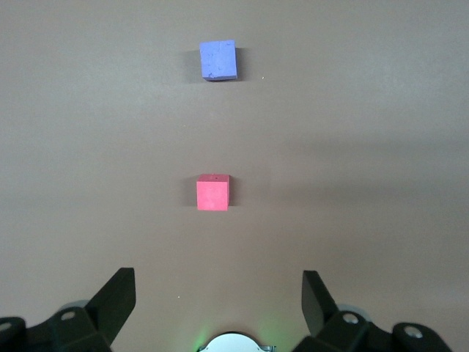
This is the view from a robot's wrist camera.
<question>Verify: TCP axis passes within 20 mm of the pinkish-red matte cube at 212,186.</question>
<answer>nope</answer>
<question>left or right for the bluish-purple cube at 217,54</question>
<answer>left</answer>
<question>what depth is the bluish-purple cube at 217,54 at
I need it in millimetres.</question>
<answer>494 mm</answer>
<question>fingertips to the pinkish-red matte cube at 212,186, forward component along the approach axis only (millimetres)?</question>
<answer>387 mm</answer>
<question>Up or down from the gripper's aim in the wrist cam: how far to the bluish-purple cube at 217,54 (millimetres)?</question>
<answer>249 mm up</answer>
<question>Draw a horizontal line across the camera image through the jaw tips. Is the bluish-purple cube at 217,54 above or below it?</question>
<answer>above</answer>
